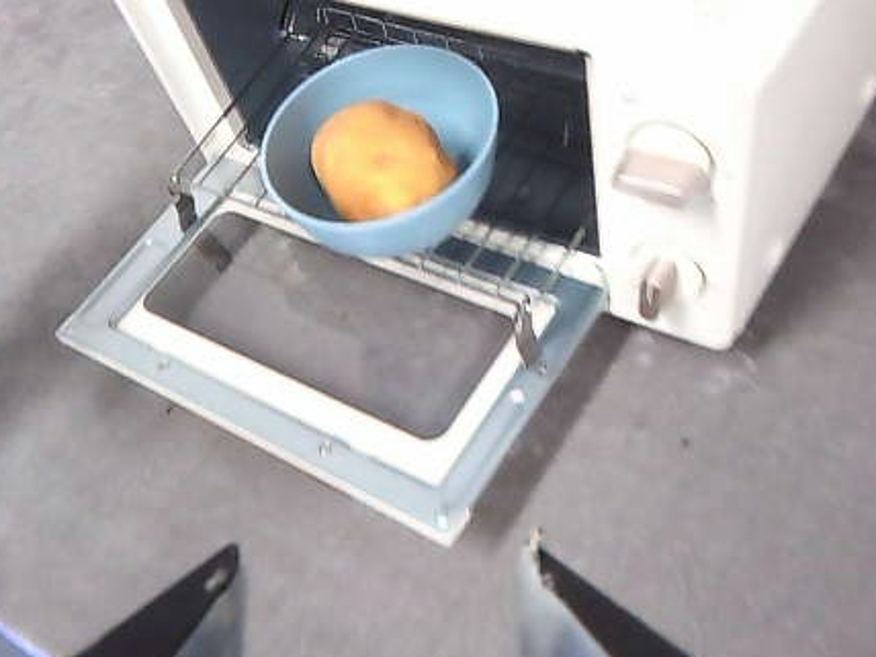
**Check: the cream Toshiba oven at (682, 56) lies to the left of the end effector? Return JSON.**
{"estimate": false}

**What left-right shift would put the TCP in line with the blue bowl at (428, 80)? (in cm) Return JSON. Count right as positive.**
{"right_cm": 2.4}

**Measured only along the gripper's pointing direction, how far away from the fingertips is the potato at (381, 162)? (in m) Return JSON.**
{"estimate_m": 0.331}

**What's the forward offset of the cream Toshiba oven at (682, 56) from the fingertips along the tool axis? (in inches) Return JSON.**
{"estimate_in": 9.2}

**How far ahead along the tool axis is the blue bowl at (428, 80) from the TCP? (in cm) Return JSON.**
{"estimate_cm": 37.2}

